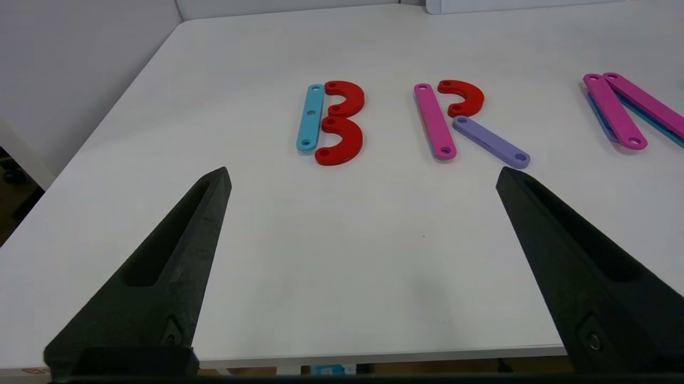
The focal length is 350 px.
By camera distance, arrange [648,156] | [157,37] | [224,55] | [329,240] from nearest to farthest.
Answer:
[329,240]
[648,156]
[224,55]
[157,37]

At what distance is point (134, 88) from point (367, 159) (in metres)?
0.350

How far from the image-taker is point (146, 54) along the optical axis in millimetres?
537

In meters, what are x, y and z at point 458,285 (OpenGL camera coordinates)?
(0.081, -0.065, -0.232)

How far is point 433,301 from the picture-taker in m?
0.227

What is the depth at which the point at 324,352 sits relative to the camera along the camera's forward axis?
0.691ft

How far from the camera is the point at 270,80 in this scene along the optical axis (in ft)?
1.428

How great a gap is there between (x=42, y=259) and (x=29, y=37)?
237mm

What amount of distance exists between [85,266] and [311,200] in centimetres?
18.7

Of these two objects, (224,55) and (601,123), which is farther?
(224,55)

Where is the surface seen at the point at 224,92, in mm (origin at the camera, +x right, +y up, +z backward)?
(-142, 121, -428)

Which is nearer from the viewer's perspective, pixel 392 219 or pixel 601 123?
pixel 392 219

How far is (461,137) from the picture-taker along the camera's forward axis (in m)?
0.331

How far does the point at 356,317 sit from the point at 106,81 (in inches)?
17.91

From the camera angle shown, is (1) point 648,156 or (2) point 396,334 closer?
(2) point 396,334

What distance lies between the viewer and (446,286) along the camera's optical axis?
0.763 feet

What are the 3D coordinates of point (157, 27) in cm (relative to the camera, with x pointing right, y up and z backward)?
(-30.0, 26.9, -56.6)

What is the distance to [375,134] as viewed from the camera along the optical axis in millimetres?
344

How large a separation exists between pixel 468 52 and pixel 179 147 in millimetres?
365

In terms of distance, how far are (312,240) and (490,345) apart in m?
0.139

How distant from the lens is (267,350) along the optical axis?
21.5 cm

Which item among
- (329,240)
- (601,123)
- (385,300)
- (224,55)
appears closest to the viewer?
(385,300)

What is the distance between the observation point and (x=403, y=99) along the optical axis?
380 mm
